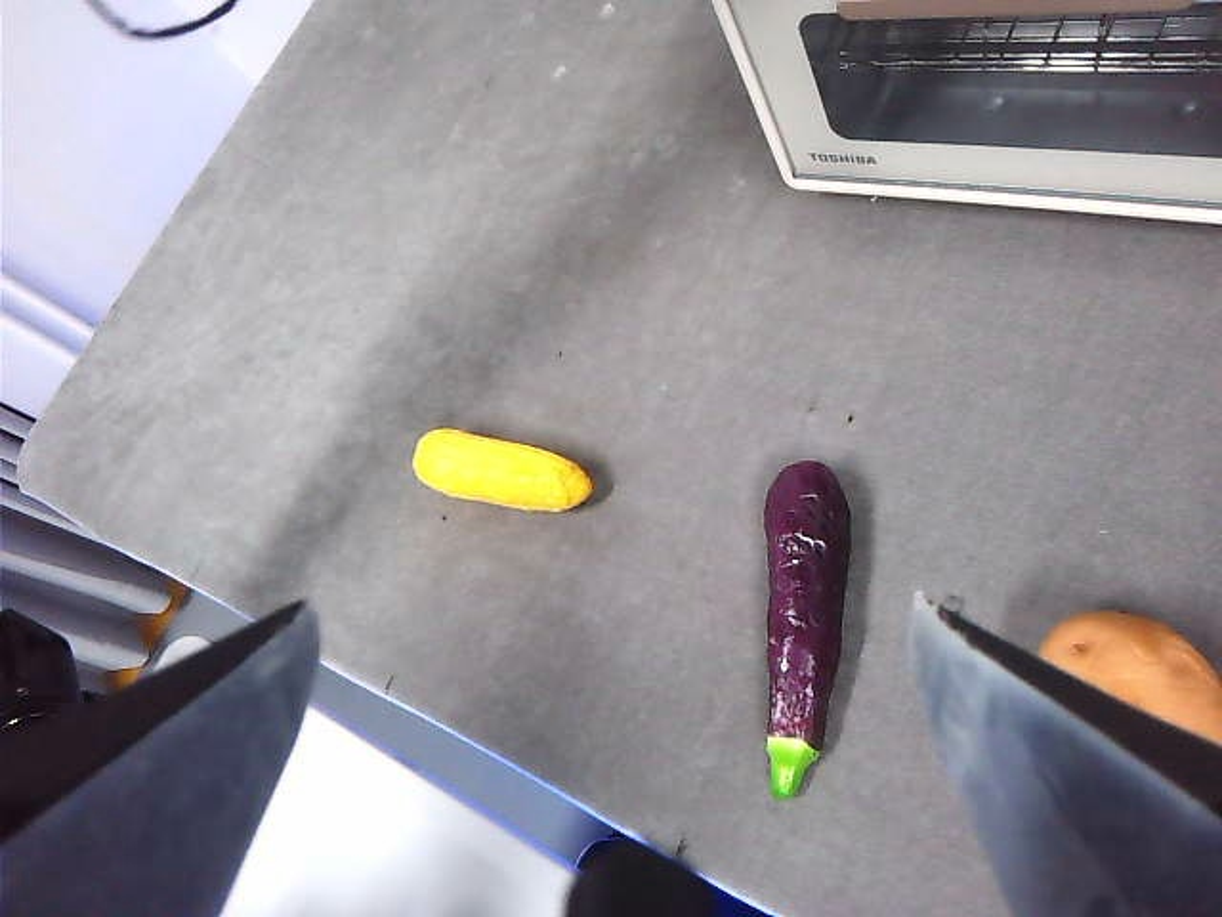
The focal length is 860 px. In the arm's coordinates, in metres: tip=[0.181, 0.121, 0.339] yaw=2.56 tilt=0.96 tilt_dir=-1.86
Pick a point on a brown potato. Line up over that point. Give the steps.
Brown potato: at (1117, 650)
Where the gripper would land: (881, 850)
Offset right in the picture ≈ 0.108 m
Offset up in the picture ≈ 0.065 m
Picture right, in the arm's axes = (cos(yaw), sin(yaw)) = (cos(2.56), sin(2.56)) = (-0.836, 0.549)
Picture up, in the arm's axes = (-sin(yaw), cos(yaw)) = (-0.549, -0.836)
Move = offset right × picture right + offset up × picture up = 0.108 × (-0.836, 0.549) + 0.065 × (-0.549, -0.836) = (-0.126, 0.005) m
Goal = tip + move = (0.181, 0.121) + (-0.126, 0.005) = (0.055, 0.126) m
Distance to move = √((-0.126)² + 0.005²) = 0.126 m
Lined up before the move (within 0.02 m)? 0.126 ≥ 0.02, so no
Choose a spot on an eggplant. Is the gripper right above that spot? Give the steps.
Eggplant: at (804, 507)
Where the gripper would land: (881, 850)
Offset right in the picture ≈ -0.011 m
Offset up in the picture ≈ 0.157 m
Picture right, in the arm's axes = (cos(yaw), sin(yaw)) = (cos(2.56), sin(2.56)) = (-0.836, 0.549)
Picture up, in the arm's axes = (-sin(yaw), cos(yaw)) = (-0.549, -0.836)
Move = offset right × picture right + offset up × picture up = -0.011 × (-0.836, 0.549) + 0.157 × (-0.549, -0.836) = (-0.077, -0.137) m
Goal = tip + move = (0.181, 0.121) + (-0.077, -0.137) = (0.104, -0.016) m
Distance to move = √((-0.077)² + (-0.137)²) = 0.157 m
Lined up (within 0.02 m)? 0.157 ≥ 0.02, so no
